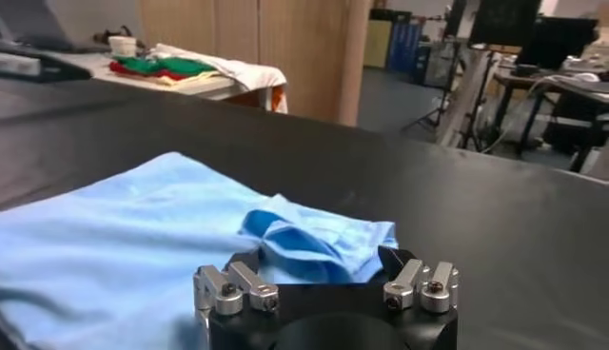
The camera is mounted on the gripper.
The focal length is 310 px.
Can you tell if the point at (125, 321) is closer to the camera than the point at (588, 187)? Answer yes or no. yes
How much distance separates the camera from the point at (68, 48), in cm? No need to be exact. 123 cm
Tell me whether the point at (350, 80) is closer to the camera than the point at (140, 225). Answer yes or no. no
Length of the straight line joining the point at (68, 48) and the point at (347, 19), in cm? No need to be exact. 134 cm
